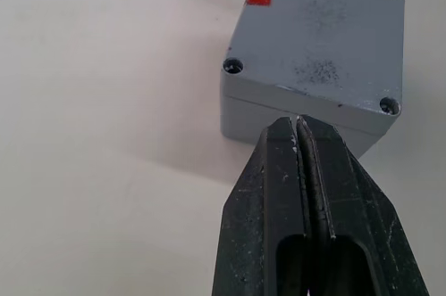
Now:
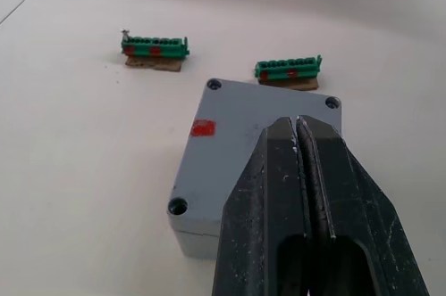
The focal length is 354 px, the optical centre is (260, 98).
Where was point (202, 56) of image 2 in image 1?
out of view
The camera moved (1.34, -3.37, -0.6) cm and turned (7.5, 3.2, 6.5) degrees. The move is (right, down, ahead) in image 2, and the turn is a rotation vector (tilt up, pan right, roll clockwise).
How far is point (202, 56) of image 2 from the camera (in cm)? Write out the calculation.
Same point in image 1: out of view, so can't triangulate
Depth by eye ~ 24.9 cm
